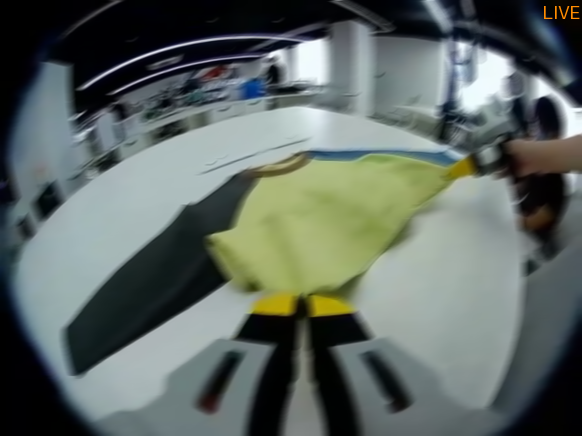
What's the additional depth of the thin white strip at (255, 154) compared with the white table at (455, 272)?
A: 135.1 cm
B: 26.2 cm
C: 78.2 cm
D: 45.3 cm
B
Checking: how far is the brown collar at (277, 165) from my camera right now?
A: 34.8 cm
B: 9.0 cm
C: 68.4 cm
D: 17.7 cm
A
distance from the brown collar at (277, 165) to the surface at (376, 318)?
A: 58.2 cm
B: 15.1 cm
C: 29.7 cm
C
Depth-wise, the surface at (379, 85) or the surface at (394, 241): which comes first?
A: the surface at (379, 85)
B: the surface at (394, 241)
B
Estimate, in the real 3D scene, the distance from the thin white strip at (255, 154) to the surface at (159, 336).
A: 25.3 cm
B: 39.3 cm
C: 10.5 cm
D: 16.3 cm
B
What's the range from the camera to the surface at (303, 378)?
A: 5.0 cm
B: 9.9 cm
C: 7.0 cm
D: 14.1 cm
B
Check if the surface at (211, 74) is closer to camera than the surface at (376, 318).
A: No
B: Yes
A
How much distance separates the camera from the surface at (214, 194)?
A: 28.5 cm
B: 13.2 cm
A
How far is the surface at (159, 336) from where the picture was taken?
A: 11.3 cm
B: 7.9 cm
A
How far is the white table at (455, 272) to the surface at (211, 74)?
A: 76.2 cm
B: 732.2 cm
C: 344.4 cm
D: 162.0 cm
B
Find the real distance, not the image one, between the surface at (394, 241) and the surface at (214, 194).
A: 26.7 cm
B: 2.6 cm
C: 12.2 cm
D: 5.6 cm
A
